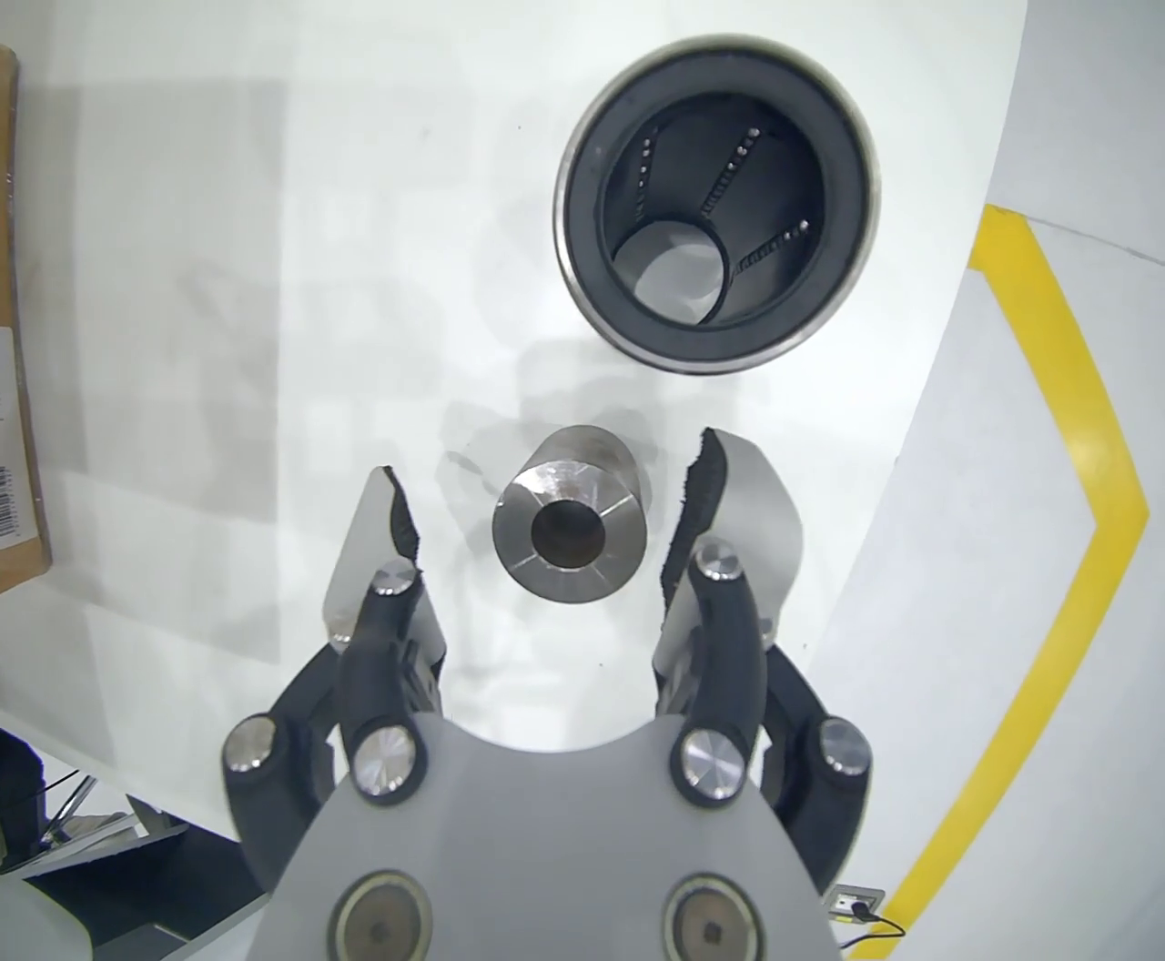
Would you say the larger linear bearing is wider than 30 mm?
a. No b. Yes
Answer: b
